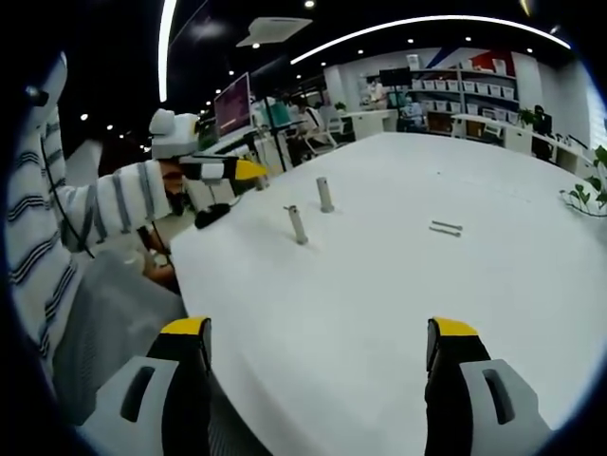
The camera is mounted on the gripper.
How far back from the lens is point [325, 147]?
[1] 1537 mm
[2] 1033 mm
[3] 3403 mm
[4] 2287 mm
4
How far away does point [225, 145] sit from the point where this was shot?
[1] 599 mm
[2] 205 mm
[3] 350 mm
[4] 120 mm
1
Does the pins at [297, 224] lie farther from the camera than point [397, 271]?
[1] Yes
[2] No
1
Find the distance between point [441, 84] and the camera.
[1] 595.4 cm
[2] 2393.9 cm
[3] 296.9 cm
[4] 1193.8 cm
3
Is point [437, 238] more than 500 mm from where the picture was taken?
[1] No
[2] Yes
1
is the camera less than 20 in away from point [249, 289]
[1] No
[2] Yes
2
